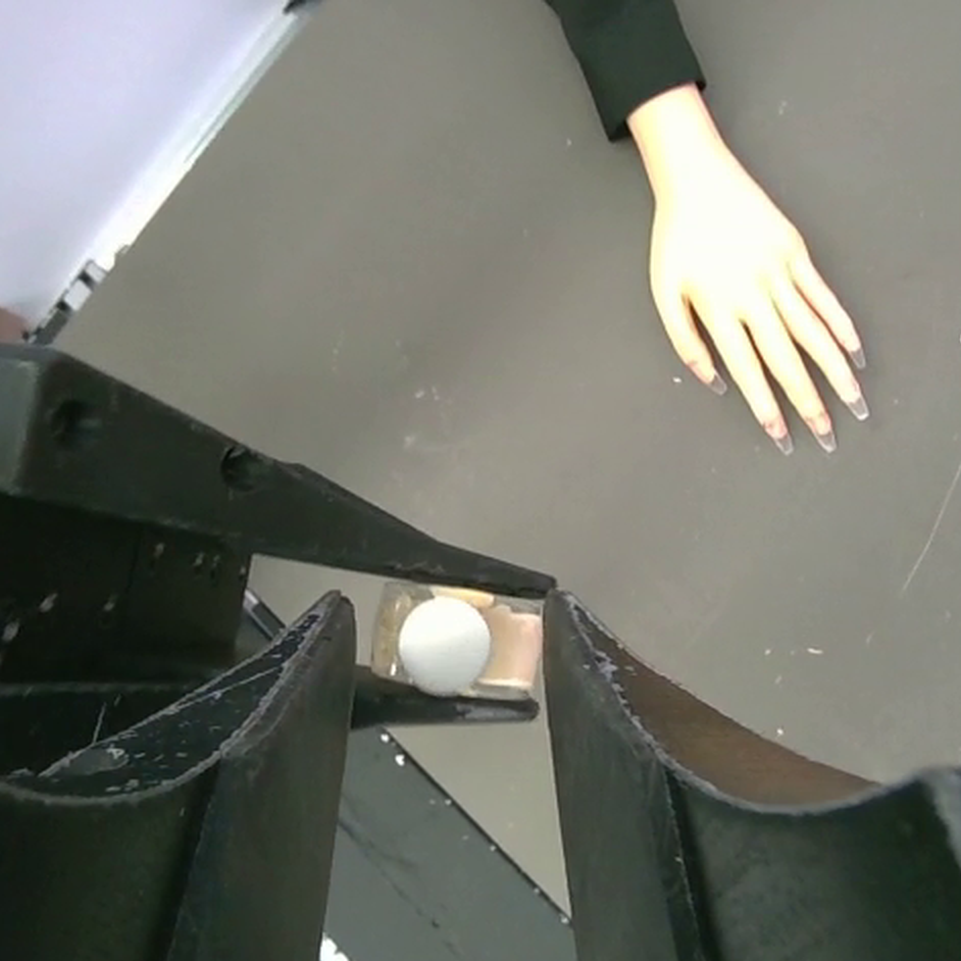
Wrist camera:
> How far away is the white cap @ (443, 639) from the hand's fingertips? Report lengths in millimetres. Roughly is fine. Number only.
14
